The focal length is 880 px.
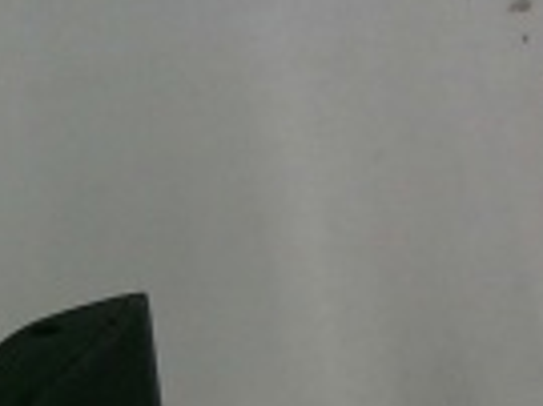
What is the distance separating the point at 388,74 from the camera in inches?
9.13

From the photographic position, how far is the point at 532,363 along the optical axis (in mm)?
206

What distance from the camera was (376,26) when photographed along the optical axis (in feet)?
0.774

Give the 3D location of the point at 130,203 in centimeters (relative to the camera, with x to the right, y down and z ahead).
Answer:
(-3.3, 0.0, 23.5)

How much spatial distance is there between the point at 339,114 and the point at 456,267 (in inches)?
1.98

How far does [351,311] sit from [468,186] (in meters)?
0.044

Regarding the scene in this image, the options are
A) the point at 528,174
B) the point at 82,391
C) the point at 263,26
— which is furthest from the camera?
the point at 263,26

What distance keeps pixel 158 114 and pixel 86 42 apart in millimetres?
28

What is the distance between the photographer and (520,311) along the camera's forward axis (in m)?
0.210

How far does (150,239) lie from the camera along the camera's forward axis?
232 millimetres

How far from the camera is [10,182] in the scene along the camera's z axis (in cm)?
24.2

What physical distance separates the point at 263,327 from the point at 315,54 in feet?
0.239

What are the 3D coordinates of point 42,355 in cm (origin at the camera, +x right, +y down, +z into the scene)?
(-2.0, 1.4, 8.6)

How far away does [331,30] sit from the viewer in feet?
0.780

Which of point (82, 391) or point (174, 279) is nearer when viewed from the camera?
point (82, 391)

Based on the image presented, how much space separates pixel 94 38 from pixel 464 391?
0.435ft

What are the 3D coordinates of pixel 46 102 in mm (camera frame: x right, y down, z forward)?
(-55, -25, 246)

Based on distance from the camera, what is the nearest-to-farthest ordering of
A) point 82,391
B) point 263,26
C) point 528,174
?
point 82,391 → point 528,174 → point 263,26

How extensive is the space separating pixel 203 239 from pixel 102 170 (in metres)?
0.031

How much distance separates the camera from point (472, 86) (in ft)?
0.745

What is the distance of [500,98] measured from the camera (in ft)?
0.738

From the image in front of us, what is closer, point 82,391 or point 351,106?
point 82,391

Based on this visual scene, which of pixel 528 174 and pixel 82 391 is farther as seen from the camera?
pixel 528 174
